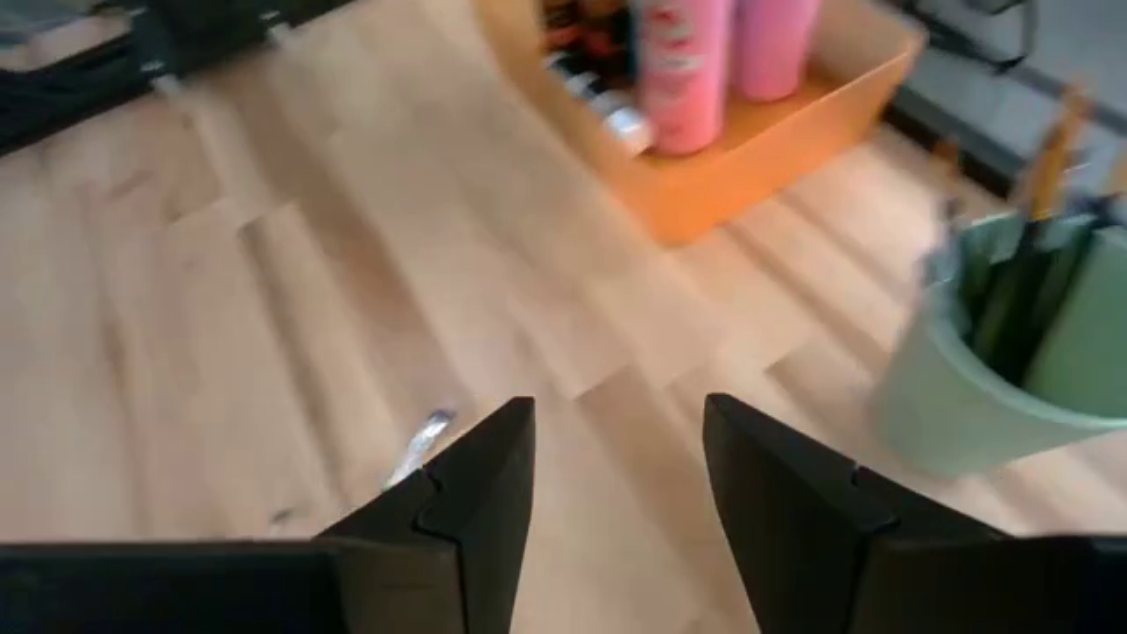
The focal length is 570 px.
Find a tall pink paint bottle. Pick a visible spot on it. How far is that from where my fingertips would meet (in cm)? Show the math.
Where the fingertips would meet: pixel (630, 414), depth ≈ 10.9 cm
Tall pink paint bottle: pixel (687, 25), depth ≈ 30.2 cm
Forward = object depth − fingertip depth = 30.2 − 10.9 = 19.3 cm
Right of the fingertips ≈ 4.9 cm
Down from the fingertips ≈ -17.4 cm
Distance = √(forward² + right² + down²) = √(19.3² + 4.9² + (-17.4)²) = 26.4 cm
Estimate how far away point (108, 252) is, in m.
0.41
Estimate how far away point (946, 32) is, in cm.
159.6
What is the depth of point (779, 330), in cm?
31.5
